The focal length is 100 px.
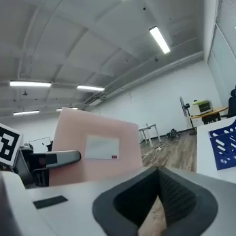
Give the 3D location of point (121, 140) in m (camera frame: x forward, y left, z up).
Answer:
(0.308, -0.010, -0.066)

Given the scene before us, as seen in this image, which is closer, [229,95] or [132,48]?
[229,95]

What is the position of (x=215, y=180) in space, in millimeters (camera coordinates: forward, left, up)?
(47, -68, -51)

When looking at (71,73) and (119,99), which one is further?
(119,99)

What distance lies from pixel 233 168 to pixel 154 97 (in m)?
4.386

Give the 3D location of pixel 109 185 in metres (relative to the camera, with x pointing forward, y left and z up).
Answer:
(0.074, 0.010, -0.051)

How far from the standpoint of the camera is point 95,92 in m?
5.521

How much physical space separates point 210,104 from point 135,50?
3120mm

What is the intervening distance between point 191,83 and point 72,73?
461.9 centimetres

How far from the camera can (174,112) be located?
3651mm

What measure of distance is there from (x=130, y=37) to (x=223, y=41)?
259.3 cm

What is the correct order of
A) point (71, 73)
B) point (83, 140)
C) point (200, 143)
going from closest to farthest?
1. point (83, 140)
2. point (200, 143)
3. point (71, 73)

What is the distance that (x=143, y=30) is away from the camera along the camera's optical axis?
2483 millimetres

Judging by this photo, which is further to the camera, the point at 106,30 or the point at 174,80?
the point at 174,80

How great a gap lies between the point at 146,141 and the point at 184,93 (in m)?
2.540

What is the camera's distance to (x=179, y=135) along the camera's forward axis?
3412 millimetres

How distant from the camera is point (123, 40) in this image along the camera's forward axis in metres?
2.858

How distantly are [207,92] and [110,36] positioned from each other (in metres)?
3.758

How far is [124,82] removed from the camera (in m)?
4.964

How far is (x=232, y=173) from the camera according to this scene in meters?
0.154

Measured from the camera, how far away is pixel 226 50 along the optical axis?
959mm

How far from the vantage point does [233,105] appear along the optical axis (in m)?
0.948

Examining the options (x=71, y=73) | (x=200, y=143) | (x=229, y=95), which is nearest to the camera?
(x=200, y=143)
